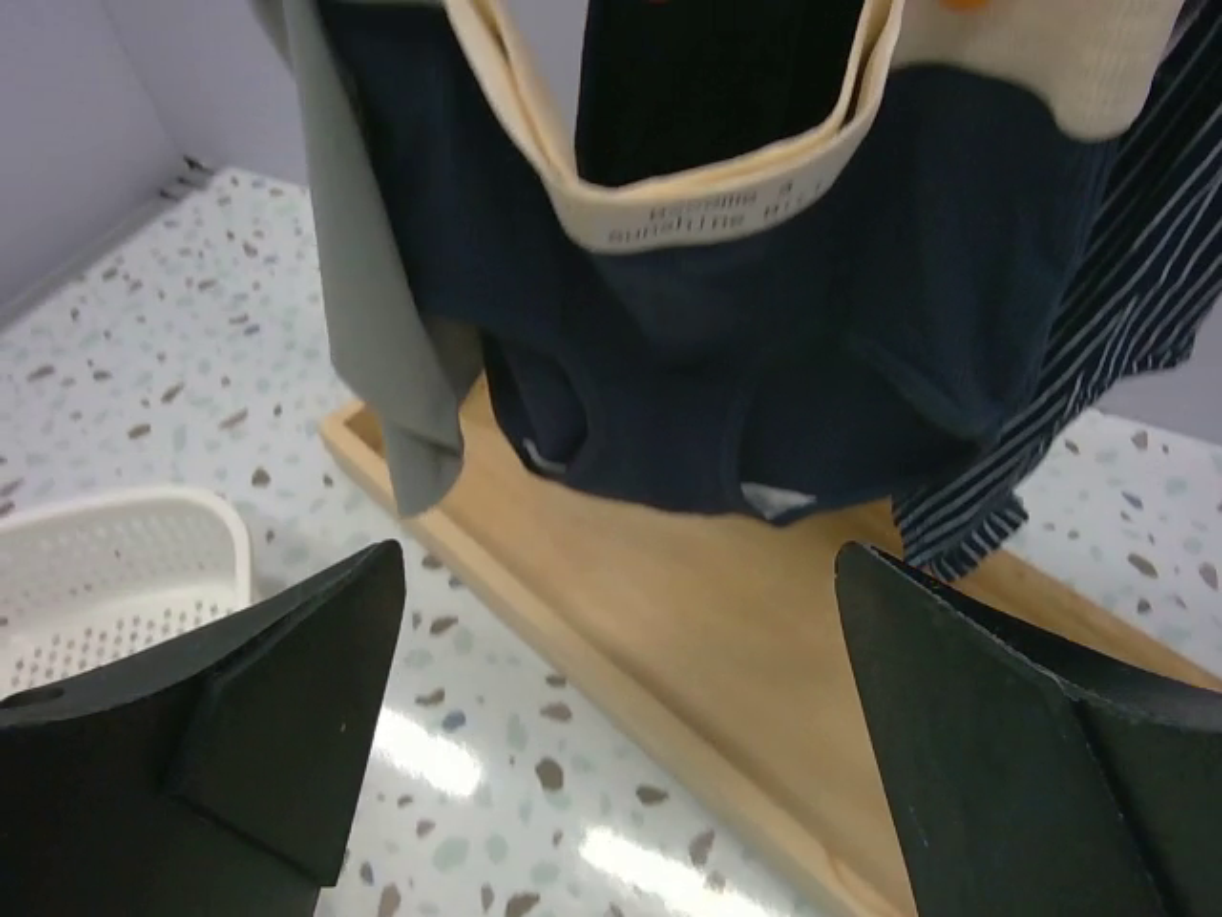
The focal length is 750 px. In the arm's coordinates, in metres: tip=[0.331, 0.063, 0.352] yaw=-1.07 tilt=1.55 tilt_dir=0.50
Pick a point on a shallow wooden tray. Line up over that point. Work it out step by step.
Shallow wooden tray: at (697, 625)
Going straight down, the gripper lands at: (651, 886)
Gap right in the image ≈ 0.035 m
Gap up in the image ≈ 0.153 m
Image right, in the arm's axes = (cos(yaw), sin(yaw)) = (cos(-1.07), sin(-1.07)) = (0.480, -0.877)
Image up, in the arm's axes = (-sin(yaw), cos(yaw)) = (0.877, 0.480)
Move = gap right × image right + gap up × image up = 0.035 × (0.480, -0.877) + 0.153 × (0.877, 0.480) = (0.151, 0.043) m
New position = tip + move = (0.331, 0.063) + (0.151, 0.043) = (0.482, 0.106) m
Distance to move = √(0.151² + 0.043²) = 0.157 m
Lined up before moving (within 0.02 m)? 0.157 ≥ 0.02, so no
